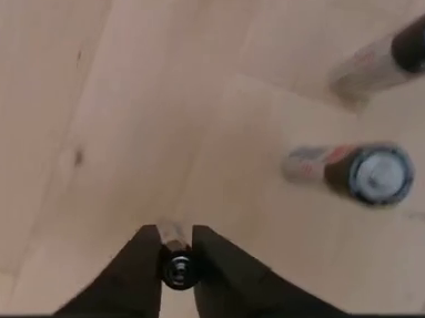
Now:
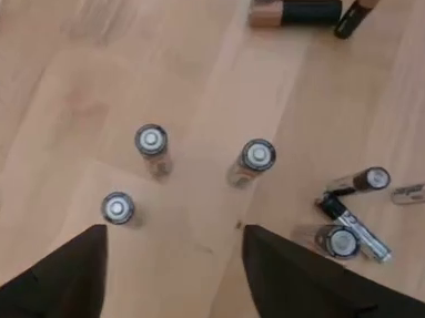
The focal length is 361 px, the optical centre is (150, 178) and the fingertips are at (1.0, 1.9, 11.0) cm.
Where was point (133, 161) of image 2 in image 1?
[312, 74]
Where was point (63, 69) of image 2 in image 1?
out of view
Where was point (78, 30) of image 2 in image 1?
out of view
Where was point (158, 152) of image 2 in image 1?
out of view
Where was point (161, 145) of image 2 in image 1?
out of view
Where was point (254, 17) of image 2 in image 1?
out of view
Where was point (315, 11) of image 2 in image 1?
out of view
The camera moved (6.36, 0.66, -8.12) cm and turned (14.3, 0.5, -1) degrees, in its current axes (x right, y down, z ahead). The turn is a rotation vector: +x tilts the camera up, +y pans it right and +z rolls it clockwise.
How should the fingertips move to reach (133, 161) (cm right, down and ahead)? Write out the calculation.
In image 1: (312, 74)
Lens distortion: small
Corrected for the turn = (312, 74) rotated by (-14.3, -0.5, 1) degrees = (303, 170)
Shift in x = 303 − 133 = 170 px
Pixels from centre = 303 − 150 = 153 px
Depth = (focal length × move right − pixels from centre × move ahead) ÷ shift = (361 × 6.36 − 153 × (-8.12)) ÷ 170 = (2295.96 − (-1242.36)) ÷ 170 = 3538.32 ÷ 170 = 20.8 cm
Right of the camera = (x − centre x) × depth ÷ focal length = (133 − 150) × 20.8 ÷ 361 = -1.0 cm
Down from the camera = (y − centre y) × depth ÷ focal length = (161 − 178) × 20.8 ÷ 361 = -1.0 cm
Offset = (right, down, depth) − fingertips = (-1.0, -1.0, 20.8) − (1.0, 1.9, 11.0) = (-2.0, -2.9, 9.8) cm
Would the fingertips close on that exact spot? no
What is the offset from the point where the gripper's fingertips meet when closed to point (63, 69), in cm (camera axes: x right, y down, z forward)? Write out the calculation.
In image 1: out of view, so can't triangulate
Depth ≈ 22.2 cm
Right of the camera = (x − centre x) × depth ÷ focal length = (63 − 150) × 22.2 ÷ 361 = -5.4 cm
Down from the camera = (y − centre y) × depth ÷ focal length = (69 − 178) × 22.2 ÷ 361 = -6.7 cm
Offset = (right, down, depth) − fingertips = (-5.4, -6.7, 22.2) − (1.0, 1.9, 11.0) = (-6.4, -8.6, 11.2) cm
Would the fingertips close on that exact spot? no
